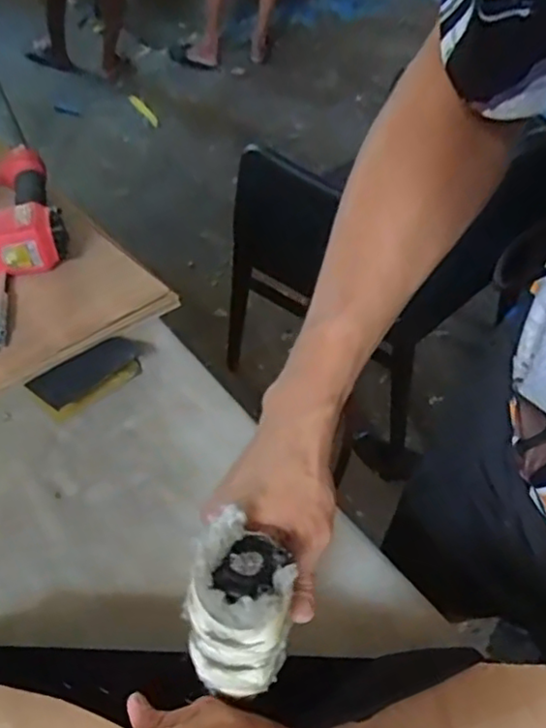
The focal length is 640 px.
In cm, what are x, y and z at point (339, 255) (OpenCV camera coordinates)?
(3.8, -6.4, 43.5)

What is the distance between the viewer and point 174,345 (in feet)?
2.445

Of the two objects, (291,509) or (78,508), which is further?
(78,508)

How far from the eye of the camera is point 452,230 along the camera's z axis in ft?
1.444

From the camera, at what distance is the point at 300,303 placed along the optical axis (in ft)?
5.542

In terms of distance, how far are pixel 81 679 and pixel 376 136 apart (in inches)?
16.15

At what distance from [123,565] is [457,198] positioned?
37.8 cm

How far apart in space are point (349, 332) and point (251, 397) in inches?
56.17

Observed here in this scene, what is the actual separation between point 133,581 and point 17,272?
0.418 meters

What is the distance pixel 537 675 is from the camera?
458 millimetres

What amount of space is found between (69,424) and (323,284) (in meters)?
0.335

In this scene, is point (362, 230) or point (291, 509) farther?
point (362, 230)

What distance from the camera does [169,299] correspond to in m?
0.774

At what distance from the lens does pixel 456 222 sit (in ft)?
1.441

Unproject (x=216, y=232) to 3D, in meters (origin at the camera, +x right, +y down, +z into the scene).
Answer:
(-0.195, -0.396, 2.151)

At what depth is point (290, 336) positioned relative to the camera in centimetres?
198.9

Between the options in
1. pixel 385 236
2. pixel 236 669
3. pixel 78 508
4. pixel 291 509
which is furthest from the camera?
pixel 78 508

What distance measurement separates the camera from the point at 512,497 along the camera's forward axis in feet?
1.803

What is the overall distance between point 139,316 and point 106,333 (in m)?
0.048

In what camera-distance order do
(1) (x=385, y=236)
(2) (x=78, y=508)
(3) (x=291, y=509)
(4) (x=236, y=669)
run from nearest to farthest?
(4) (x=236, y=669) → (3) (x=291, y=509) → (1) (x=385, y=236) → (2) (x=78, y=508)

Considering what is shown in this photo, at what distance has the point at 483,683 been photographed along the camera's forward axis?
446 millimetres

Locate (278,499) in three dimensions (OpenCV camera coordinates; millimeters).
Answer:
(2, 85, 390)

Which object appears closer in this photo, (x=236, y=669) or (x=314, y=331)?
(x=236, y=669)
